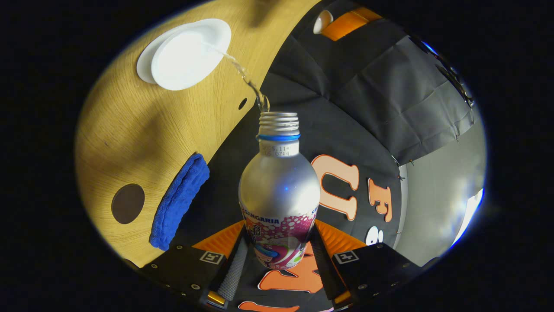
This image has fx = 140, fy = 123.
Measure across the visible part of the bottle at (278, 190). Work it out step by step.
Actual span: about 5.7 cm
Edge pixels: (238, 190), (320, 190)
Span in the image = 320 - 238 = 82 px
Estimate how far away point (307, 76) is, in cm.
60.7
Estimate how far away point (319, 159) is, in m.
0.570
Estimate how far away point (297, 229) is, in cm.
8.9
